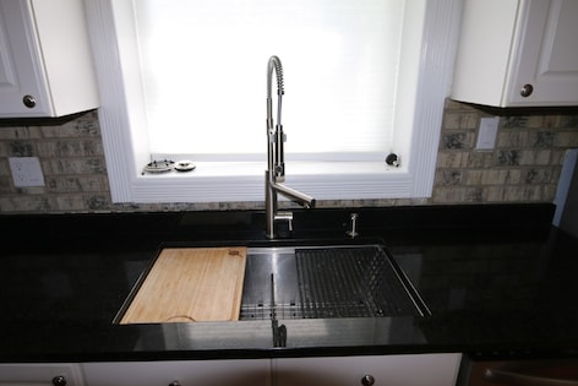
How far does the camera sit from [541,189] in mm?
1458

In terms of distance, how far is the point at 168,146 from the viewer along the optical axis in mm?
1465

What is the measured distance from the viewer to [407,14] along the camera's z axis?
1.33m

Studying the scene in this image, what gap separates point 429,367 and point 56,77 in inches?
50.7

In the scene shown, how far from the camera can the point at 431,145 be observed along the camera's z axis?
4.50 ft

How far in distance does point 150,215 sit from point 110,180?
0.20 meters

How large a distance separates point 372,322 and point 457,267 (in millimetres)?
462

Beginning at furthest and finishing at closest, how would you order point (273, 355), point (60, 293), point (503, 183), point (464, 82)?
point (503, 183)
point (464, 82)
point (60, 293)
point (273, 355)

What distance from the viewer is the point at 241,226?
4.68 ft

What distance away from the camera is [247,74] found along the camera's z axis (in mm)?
1385

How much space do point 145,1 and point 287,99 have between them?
2.08ft

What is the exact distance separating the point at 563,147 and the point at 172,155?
1.57m

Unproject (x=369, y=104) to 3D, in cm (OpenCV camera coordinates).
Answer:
(33, -36, 145)

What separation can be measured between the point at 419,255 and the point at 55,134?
4.64ft

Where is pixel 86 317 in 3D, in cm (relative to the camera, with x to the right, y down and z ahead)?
(-56, 34, 93)

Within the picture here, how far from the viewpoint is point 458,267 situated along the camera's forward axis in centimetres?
121

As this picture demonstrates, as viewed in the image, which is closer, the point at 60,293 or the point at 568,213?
the point at 60,293

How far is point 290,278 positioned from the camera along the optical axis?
4.19 ft

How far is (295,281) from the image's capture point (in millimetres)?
1260

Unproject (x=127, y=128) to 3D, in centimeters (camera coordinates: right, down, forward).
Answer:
(-60, -24, 127)

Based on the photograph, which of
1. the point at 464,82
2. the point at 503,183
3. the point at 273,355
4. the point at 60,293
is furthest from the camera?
the point at 503,183

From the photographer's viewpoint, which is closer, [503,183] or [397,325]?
[397,325]
